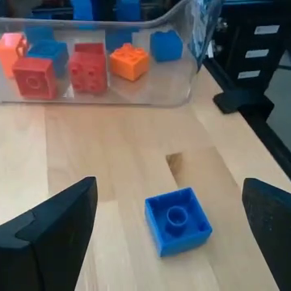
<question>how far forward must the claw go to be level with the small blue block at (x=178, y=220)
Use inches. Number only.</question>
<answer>1.7</answer>
